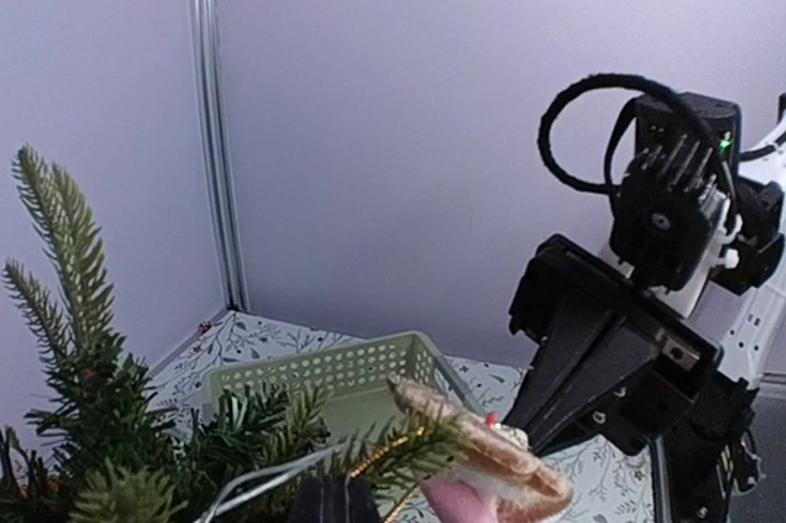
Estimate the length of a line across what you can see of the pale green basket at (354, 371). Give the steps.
Real span ≈ 11.5 cm
Edge pixels: (334, 348), (350, 435)
Span in the image = √((350 - 334)² + (435 - 348)²) = 88 px
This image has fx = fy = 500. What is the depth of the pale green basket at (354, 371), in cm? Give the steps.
Depth = focal length × real span / span in the image = 500 × 11.5 / 88 = 65.3 cm
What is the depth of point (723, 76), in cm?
48.4
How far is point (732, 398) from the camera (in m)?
0.39
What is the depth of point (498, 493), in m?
0.14
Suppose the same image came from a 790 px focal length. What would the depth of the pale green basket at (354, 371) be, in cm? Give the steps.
Depth = focal length × real span / span in the image = 790 × 11.5 / 88 = 103.2 cm
